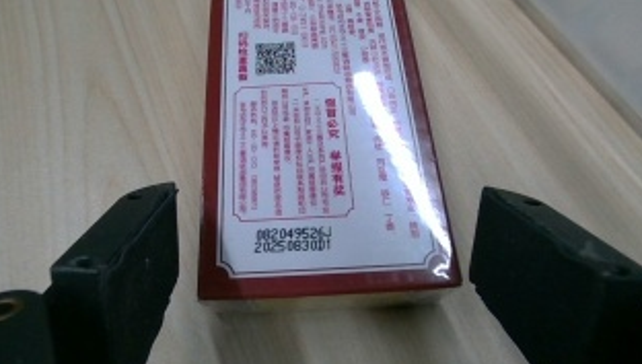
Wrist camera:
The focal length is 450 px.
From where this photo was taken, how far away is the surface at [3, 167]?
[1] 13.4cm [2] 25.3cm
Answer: [1]
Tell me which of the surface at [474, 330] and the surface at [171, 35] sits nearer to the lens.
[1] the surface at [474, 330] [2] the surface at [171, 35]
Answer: [1]
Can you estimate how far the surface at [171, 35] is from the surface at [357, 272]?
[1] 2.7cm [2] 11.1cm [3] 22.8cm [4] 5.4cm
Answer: [2]
